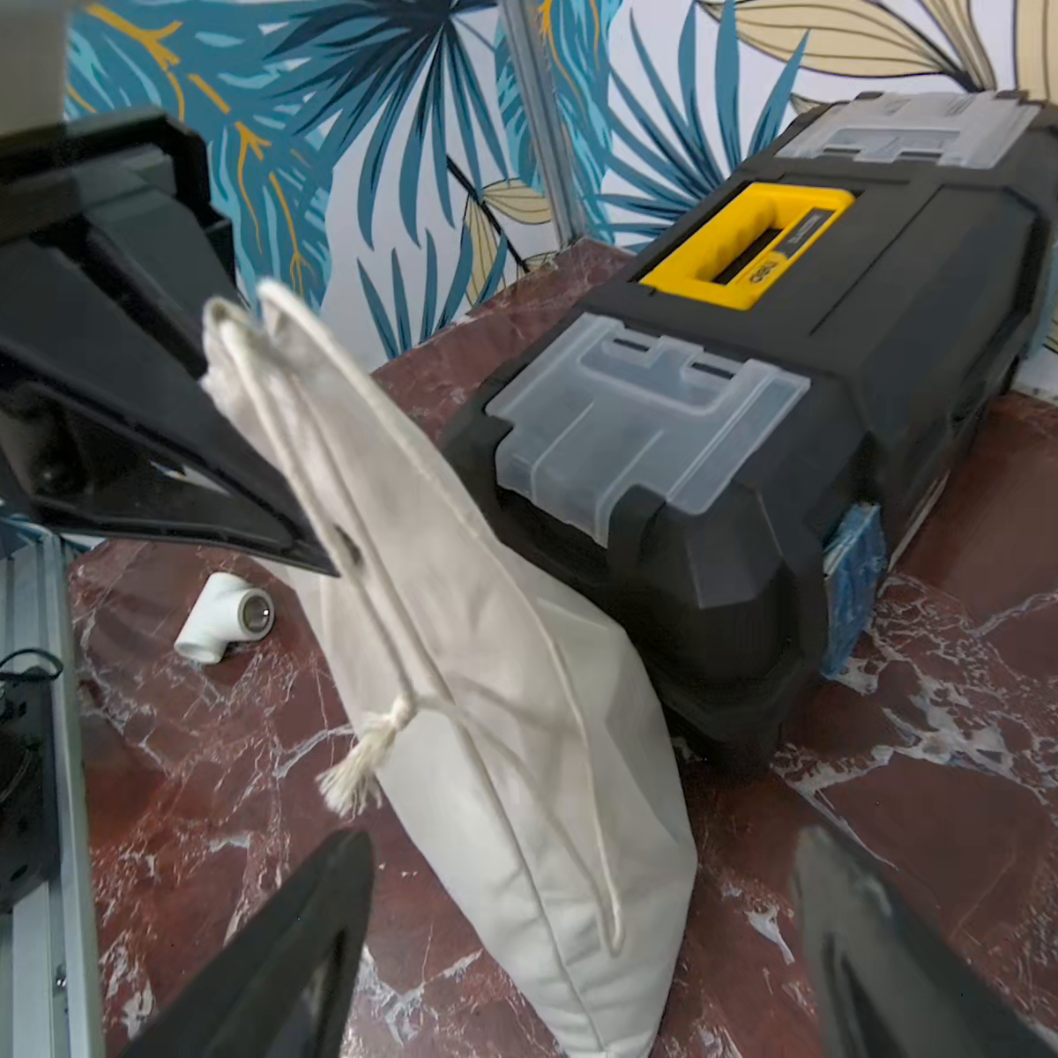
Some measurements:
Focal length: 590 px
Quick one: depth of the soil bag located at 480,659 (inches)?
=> ~5.4 inches.
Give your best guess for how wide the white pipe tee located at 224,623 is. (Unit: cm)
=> ~5.7 centimetres.
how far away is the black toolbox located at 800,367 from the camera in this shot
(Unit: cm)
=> ~25.8 centimetres.
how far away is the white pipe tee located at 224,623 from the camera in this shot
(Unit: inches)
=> ~18.4 inches.
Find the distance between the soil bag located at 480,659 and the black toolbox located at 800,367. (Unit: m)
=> ~0.193 metres.
